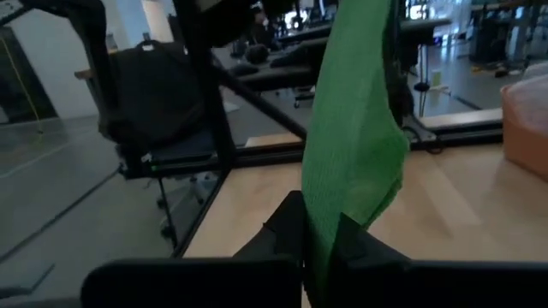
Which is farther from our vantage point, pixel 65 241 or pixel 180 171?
pixel 65 241

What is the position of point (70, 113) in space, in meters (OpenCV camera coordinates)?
(-3.646, -0.750, 4.884)

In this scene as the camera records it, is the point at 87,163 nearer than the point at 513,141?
No

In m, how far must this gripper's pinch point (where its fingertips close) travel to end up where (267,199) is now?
0.413

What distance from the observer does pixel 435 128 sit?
2.051 feet

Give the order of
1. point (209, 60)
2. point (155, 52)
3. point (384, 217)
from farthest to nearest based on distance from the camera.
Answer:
point (155, 52) > point (209, 60) > point (384, 217)

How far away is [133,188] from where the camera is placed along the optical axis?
231.7 centimetres

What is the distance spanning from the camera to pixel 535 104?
437 millimetres

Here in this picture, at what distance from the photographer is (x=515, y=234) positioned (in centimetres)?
34.5

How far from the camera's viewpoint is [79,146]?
12.025 feet

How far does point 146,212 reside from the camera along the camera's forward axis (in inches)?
76.96

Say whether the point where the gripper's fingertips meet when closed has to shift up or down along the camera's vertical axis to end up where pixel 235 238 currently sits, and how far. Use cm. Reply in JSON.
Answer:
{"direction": "down", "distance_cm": 11.0}

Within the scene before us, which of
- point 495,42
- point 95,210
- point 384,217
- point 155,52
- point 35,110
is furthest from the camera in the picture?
point 35,110

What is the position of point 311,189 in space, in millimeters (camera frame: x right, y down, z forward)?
(12, 11, 92)

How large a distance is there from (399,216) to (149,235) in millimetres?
1671

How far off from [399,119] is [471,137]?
0.149 metres

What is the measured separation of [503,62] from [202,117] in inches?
168.10

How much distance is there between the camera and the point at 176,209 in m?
1.850

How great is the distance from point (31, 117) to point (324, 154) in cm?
624.8

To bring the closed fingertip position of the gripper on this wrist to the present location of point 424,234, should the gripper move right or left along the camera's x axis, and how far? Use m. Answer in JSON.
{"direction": "right", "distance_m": 0.189}

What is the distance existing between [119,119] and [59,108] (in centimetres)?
537.0

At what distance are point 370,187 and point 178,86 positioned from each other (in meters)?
1.839

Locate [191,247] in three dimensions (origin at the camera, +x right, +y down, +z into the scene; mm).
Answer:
(-132, 143, 430)

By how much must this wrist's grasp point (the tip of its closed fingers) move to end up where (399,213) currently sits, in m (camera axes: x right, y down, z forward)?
(0.174, 0.070, 0.307)

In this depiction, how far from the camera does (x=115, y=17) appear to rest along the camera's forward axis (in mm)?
4172

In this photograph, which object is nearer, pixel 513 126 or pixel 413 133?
pixel 513 126

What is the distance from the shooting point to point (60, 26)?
13.685 ft
